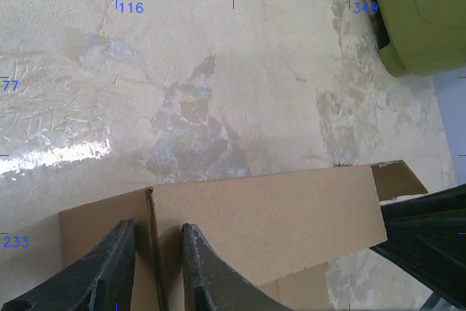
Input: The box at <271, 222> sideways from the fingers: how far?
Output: right: 5.2 centimetres
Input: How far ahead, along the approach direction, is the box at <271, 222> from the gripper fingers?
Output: about 2.1 centimetres
